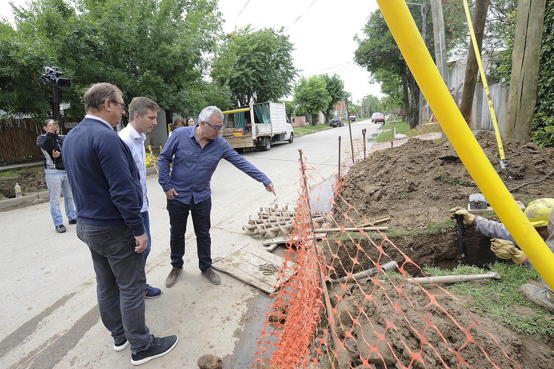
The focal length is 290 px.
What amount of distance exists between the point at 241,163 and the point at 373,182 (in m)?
3.16

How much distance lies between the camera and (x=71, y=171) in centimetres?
208

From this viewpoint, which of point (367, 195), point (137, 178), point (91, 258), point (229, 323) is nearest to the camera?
point (137, 178)

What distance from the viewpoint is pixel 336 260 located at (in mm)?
3775

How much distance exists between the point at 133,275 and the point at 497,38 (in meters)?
16.0

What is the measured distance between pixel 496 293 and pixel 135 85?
37.1 feet

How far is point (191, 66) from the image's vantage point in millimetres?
12094

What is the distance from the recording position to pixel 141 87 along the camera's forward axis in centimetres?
1038

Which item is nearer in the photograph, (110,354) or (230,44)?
(110,354)

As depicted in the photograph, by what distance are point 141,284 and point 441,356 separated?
2272 millimetres

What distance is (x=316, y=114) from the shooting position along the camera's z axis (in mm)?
47156

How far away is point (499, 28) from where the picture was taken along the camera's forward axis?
12086 millimetres

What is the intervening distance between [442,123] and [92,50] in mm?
11757

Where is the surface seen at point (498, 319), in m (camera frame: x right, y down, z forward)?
(1.66, 1.01, 2.16)

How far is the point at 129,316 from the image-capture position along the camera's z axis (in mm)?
2271

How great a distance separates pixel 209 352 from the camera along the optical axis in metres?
2.46

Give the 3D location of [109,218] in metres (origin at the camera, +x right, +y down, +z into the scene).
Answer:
(-1.24, 0.25, 2.12)

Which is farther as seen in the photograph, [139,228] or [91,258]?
[91,258]

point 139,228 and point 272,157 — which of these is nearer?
point 139,228

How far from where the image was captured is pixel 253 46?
19156 mm

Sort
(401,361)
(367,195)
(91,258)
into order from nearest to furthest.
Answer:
(401,361)
(91,258)
(367,195)

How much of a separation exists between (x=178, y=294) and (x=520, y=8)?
23.4 ft

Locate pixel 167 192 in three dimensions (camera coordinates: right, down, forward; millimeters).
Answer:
(-1206, 87, 3170)
